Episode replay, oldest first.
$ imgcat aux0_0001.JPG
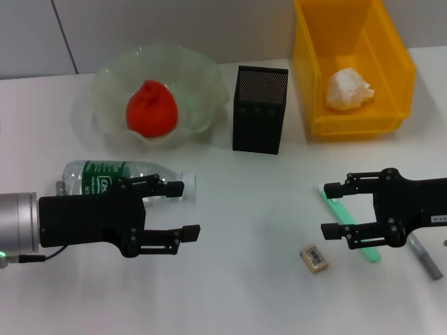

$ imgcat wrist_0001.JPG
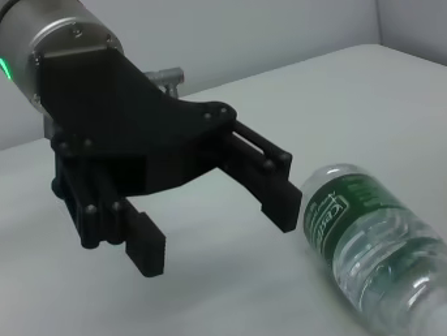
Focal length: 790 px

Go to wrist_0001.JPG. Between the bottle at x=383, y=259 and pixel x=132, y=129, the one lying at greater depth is the bottle at x=383, y=259.
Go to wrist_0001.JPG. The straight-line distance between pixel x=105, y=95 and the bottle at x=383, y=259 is 16.7 centimetres.
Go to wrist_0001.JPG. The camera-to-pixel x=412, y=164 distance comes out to 62.7 centimetres.
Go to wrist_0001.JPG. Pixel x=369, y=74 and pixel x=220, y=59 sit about 18.1 centimetres from each other.
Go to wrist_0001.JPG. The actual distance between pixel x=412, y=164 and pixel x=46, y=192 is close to 32.6 centimetres.
